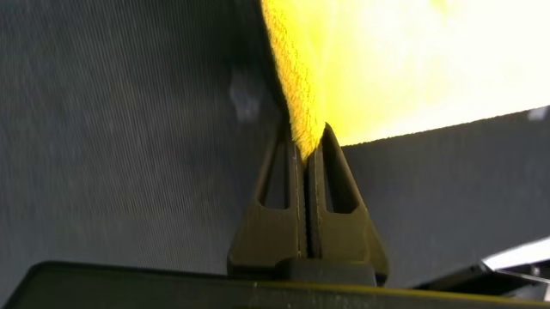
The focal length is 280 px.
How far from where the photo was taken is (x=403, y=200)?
20.5 cm

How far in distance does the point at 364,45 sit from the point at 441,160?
4.61 inches

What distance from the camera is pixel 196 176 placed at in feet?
0.489

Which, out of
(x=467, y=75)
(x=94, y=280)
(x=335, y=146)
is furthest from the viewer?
(x=467, y=75)

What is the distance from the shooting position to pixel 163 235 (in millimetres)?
156

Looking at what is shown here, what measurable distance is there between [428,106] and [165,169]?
0.150 metres

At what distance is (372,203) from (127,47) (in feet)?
0.573

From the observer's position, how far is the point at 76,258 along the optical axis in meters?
0.145

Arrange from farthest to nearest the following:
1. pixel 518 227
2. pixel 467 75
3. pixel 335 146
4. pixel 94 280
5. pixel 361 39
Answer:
pixel 518 227, pixel 467 75, pixel 361 39, pixel 335 146, pixel 94 280

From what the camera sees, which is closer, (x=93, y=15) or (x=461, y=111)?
(x=93, y=15)

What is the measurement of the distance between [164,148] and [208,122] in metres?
0.025

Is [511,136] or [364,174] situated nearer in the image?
[364,174]

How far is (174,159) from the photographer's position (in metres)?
0.142

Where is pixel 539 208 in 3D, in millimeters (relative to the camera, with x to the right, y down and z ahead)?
(266, 54, 271)

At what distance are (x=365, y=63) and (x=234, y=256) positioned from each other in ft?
0.369

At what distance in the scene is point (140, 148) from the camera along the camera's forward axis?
0.135 metres

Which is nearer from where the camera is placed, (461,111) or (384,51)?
(384,51)

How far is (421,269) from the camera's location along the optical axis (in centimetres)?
25.2

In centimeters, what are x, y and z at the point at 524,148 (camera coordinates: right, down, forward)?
(20.8, -0.4, 22.4)

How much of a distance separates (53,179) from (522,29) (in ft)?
0.862

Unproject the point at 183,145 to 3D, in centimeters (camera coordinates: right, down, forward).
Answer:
(-4.4, -0.4, 14.0)

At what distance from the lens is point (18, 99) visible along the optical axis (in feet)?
0.367

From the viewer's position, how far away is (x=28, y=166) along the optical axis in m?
0.124
